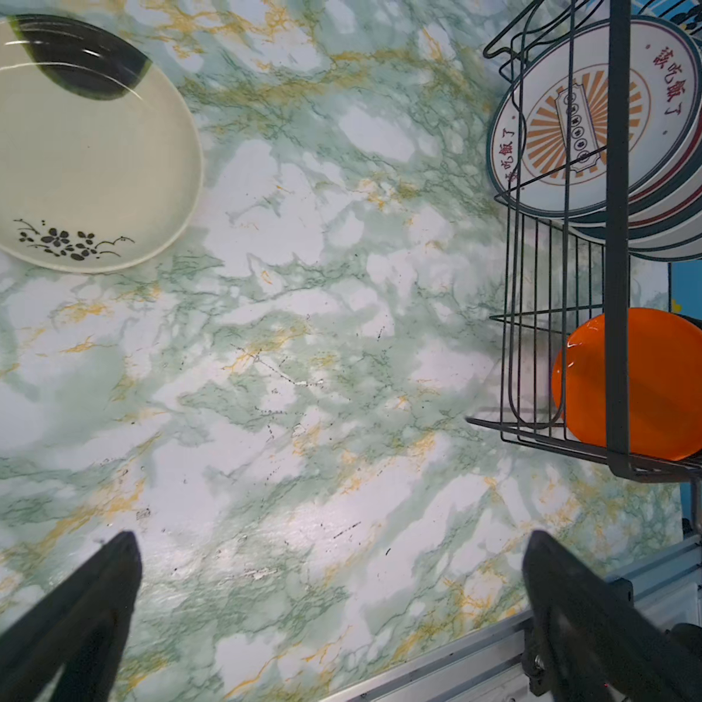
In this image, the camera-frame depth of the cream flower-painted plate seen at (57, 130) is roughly 25.8cm.
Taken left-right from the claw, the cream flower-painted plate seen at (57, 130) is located 17.6cm left.
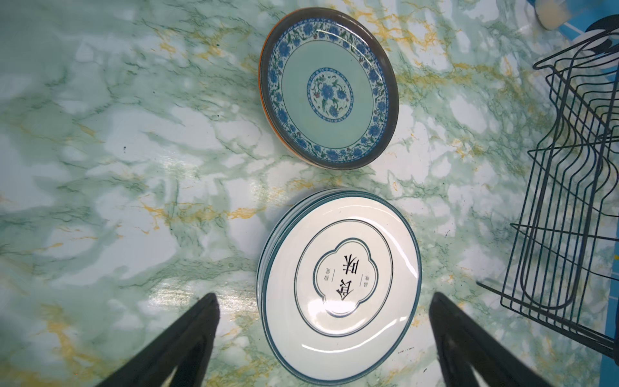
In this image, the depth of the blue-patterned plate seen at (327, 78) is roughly 22.7cm.
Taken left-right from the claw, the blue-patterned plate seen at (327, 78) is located 0.8cm right.
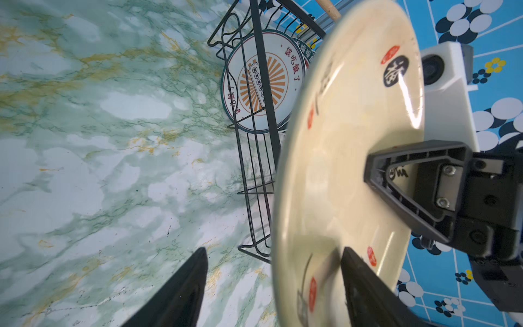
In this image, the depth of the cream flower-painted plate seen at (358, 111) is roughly 9.2cm.
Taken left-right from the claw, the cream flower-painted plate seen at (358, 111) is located 4.4cm right.
